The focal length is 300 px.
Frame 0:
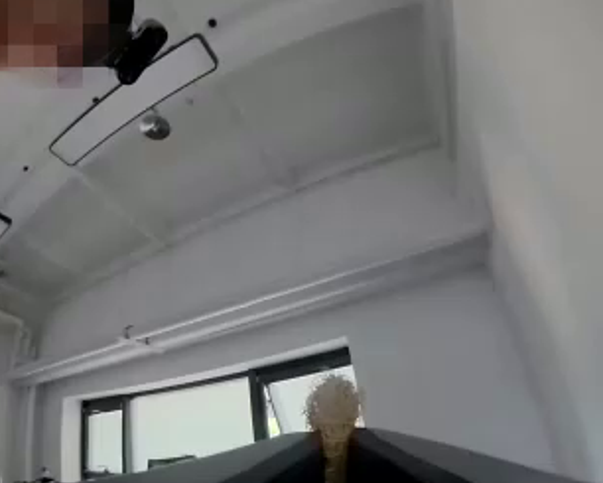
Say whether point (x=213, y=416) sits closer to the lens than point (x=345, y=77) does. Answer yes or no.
No
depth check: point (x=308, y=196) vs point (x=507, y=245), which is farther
point (x=308, y=196)
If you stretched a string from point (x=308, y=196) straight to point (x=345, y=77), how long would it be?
Close to 0.97 m.
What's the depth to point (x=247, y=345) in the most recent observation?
Maybe 2.27 m.
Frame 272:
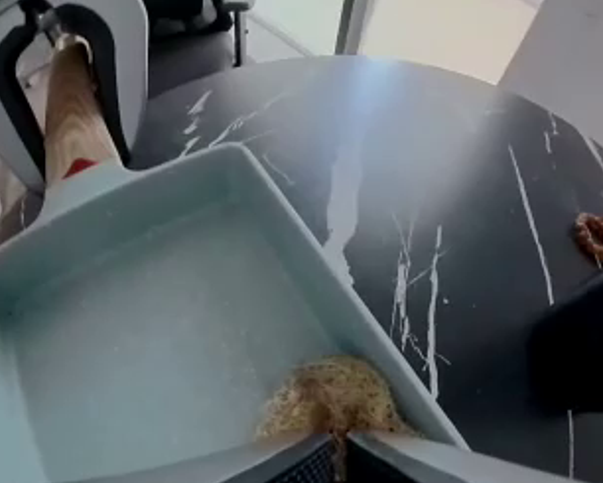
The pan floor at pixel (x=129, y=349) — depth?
0.12 m or so.
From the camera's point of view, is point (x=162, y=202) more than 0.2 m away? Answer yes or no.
No
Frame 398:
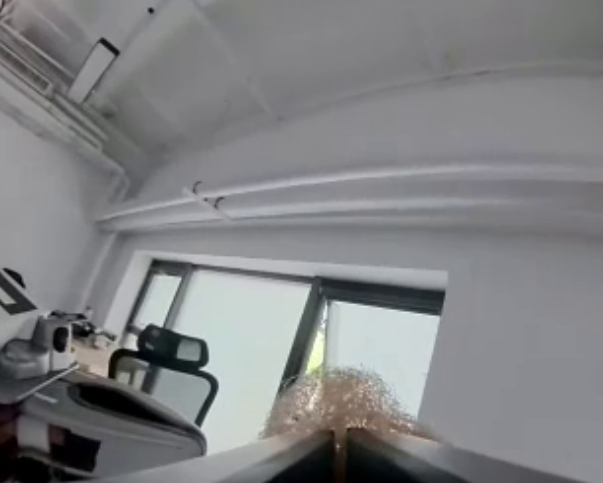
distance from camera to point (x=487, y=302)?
Maybe 1.13 m.
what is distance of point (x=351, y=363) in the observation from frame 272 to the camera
Approximately 0.12 m.
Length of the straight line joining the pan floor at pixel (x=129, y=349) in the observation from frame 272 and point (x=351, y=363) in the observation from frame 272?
I get 0.10 m.
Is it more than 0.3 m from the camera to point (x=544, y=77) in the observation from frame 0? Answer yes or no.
Yes
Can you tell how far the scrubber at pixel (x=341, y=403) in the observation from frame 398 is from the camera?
Depth: 0.11 m.
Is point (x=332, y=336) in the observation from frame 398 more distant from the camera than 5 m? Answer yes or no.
No
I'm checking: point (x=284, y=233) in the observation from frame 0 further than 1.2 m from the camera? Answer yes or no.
Yes
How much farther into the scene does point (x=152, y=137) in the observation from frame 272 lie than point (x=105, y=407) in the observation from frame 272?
It's 0.11 m deeper.
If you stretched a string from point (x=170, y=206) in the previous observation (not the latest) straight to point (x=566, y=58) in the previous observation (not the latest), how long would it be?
They're about 0.75 m apart.
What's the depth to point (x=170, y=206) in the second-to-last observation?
Around 0.15 m.
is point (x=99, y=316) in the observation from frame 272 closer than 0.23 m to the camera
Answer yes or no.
Yes
